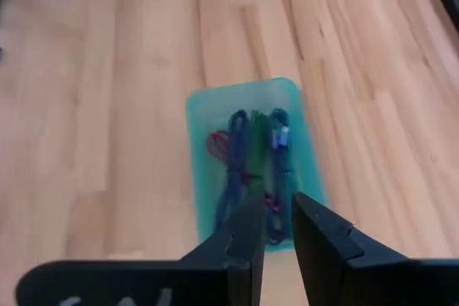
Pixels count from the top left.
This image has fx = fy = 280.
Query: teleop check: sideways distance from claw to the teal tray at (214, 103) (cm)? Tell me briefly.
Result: For the teal tray: 7.0cm to the left.
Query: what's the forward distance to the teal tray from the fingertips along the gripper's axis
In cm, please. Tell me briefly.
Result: Around 30.1cm forward.
